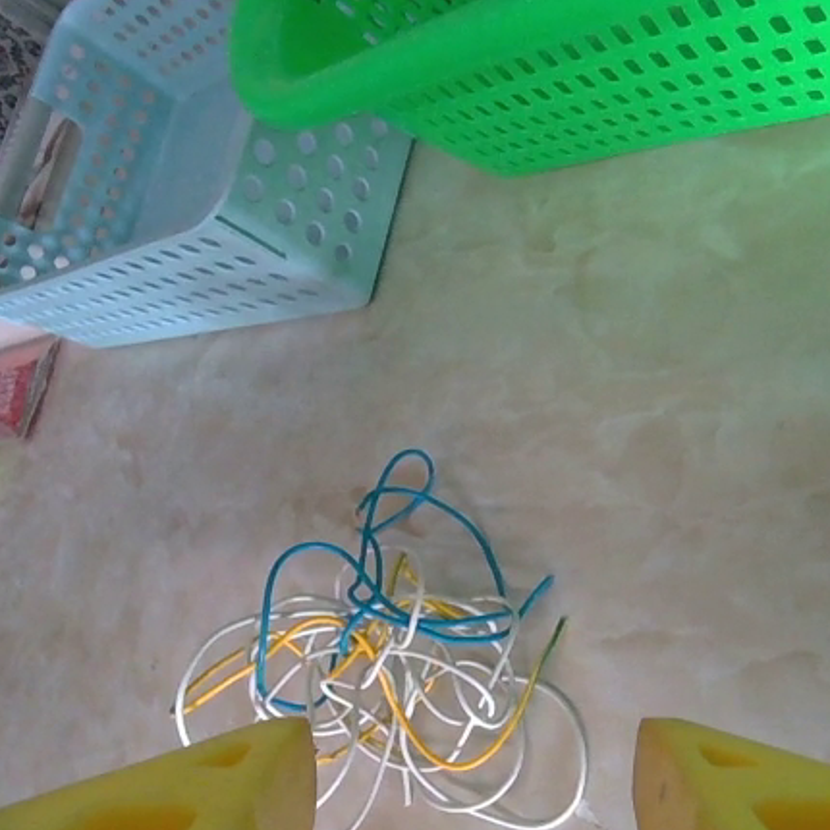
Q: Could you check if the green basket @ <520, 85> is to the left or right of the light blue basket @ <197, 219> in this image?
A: right
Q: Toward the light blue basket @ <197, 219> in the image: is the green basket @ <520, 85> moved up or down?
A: down
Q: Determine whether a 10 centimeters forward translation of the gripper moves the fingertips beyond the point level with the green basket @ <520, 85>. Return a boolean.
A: false
